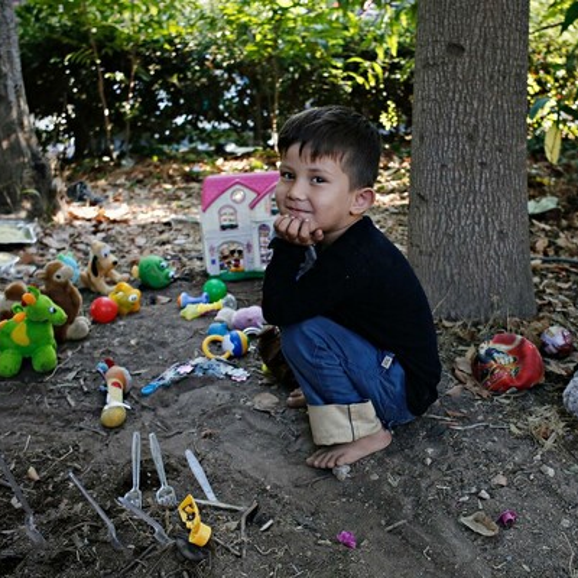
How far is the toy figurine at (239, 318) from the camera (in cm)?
340.6
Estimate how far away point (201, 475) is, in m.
2.258
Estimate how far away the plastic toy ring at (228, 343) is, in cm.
314.5
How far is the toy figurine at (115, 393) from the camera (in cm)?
273.8
